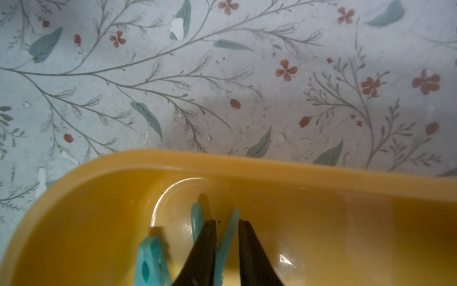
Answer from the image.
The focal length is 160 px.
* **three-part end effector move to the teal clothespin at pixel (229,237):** 1 mm right, 14 mm down, 5 mm forward
